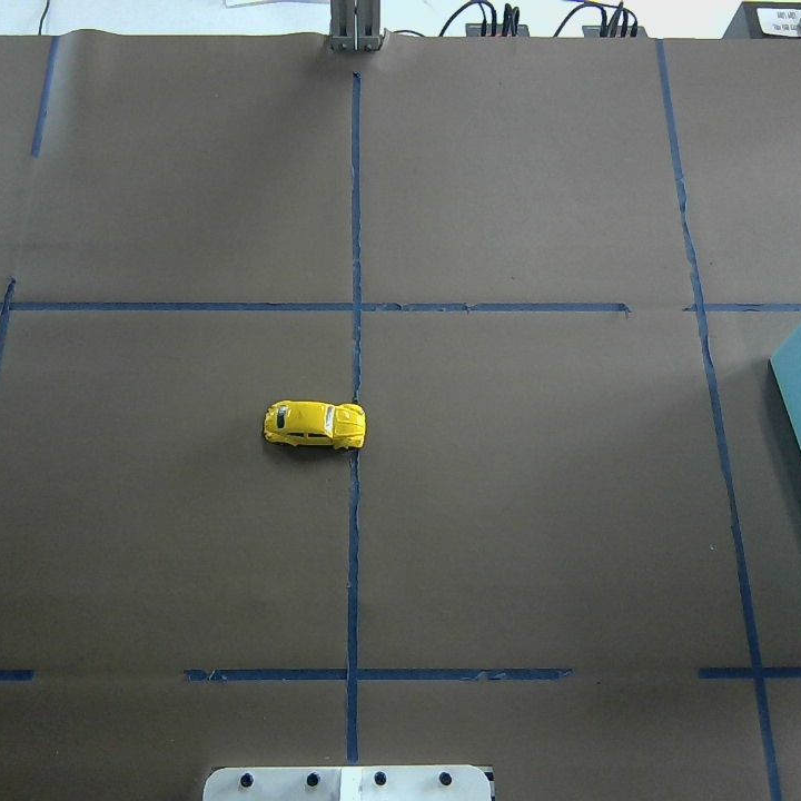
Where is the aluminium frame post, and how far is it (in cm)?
(354, 25), 98.9 cm
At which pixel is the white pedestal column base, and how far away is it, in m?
(283, 782), 0.708 m
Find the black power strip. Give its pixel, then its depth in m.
(621, 26), 1.125 m
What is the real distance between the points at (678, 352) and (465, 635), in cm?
40.2
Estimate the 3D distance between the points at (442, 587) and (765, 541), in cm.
33.9
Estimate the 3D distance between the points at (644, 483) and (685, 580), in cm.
10.5
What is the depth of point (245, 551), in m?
0.798
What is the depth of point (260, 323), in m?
0.892
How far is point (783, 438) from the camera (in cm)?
84.3
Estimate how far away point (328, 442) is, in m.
0.831
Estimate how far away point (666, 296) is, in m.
0.902
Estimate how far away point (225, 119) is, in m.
0.987
